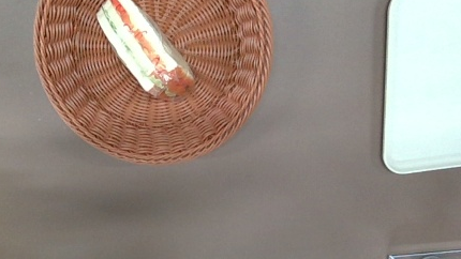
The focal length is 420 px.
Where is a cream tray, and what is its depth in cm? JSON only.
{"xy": [460, 65], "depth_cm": 57.5}
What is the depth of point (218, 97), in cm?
57.0
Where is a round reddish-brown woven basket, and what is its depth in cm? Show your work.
Position in the image: (78, 98)
Edge pixels: (33, 40), (271, 40)
Apparent span = 271 - 33 = 238 px
Real span ≈ 28.9 cm
Distance from the camera = focal length * real span / apparent span = 420 * 28.9 / 238 = 51.0 cm
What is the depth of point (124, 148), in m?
0.563
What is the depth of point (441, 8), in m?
0.548
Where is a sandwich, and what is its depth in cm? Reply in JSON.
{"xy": [145, 43], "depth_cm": 46.1}
